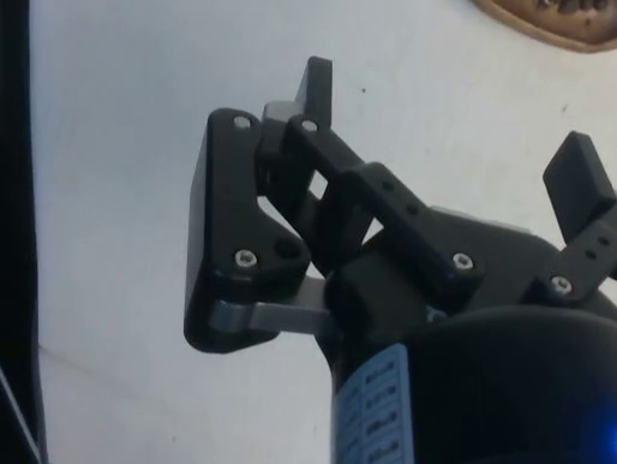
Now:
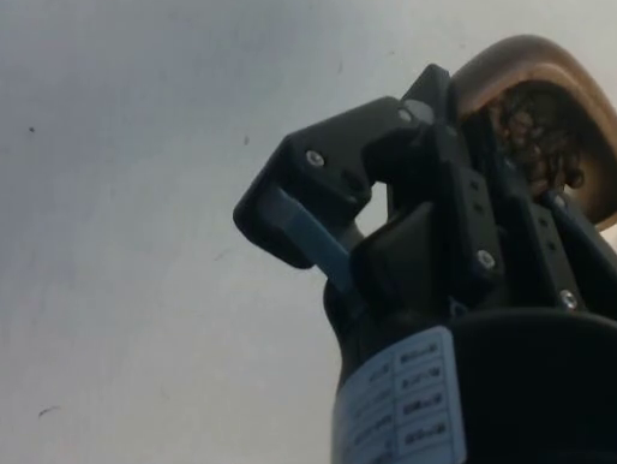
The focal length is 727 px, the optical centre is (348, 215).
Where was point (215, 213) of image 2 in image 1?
[519, 181]
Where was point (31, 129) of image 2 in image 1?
[361, 94]
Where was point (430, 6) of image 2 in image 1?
out of view
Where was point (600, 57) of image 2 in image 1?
out of view
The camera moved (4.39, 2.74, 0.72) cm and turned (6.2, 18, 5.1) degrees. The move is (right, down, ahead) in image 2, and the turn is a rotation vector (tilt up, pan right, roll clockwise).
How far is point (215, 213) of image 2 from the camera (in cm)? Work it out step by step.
Match in image 1: (519, 181)
Lens distortion: small
Corrected for the turn = (519, 181) rotated by (-6.2, -18, -5.1) degrees = (287, 256)
Disparity in x = 287 - 215 = 72 px
Pixels from centre = 287 - 348 = -61 px
Depth = (focal length * move right - pixels from centre * move ahead) / disparity = (727 * 4.39 - (-61) * 0.72) / 72 = (3191.53 - (-43.92)) / 72 = 3235.45 / 72 = 44.9 cm
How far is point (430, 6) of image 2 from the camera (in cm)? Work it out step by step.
Match in image 1: out of view, so can't triangulate
Depth by eye: about 41.3 cm
